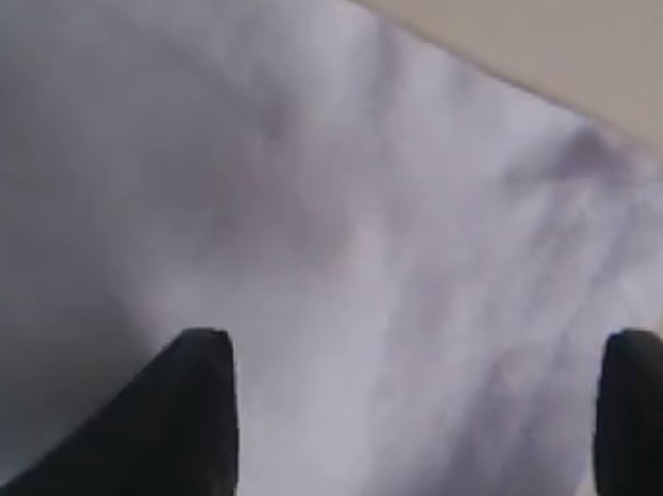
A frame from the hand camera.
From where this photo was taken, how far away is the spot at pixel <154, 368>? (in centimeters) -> Looks like 10.7 centimeters.
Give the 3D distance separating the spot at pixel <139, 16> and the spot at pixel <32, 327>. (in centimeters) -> Around 5.2 centimeters.
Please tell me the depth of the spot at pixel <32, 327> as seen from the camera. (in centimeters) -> Roughly 15.8 centimeters.
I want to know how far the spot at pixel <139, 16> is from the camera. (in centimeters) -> Approximately 14.4 centimeters.
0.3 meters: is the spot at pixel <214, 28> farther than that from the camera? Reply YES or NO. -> NO.
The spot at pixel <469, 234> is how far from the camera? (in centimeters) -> Around 15.7 centimeters.
